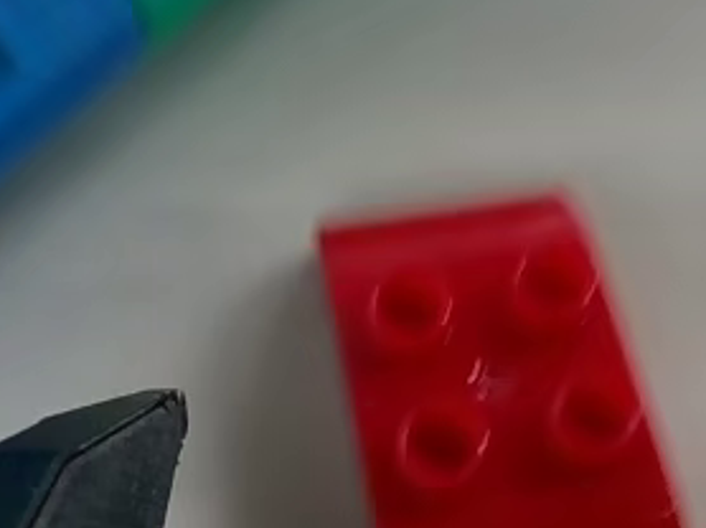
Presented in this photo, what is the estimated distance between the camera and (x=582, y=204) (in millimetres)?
140

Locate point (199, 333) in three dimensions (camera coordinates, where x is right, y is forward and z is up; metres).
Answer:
(-0.020, 0.137, -0.010)

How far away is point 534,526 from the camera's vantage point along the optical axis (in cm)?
10.5

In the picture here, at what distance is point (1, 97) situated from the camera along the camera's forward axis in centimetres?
12.7

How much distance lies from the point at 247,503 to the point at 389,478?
0.024m

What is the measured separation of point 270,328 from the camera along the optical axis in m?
0.136

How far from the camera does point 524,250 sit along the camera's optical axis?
4.83 inches

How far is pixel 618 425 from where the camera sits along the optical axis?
4.22 inches

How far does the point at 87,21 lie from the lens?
131 millimetres

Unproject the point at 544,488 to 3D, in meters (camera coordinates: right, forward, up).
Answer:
(0.021, 0.106, -0.025)

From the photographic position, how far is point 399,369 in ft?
0.378

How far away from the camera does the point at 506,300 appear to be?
0.118 meters

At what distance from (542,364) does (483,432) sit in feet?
0.037

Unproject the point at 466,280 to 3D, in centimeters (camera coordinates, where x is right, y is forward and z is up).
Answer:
(1.4, 12.0, -0.2)
